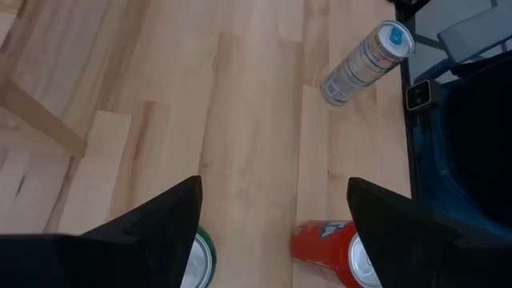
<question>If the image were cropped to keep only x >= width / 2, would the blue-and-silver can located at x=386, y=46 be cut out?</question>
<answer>No</answer>
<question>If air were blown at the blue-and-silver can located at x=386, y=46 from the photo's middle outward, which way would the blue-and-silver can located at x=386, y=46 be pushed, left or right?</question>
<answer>Right</answer>
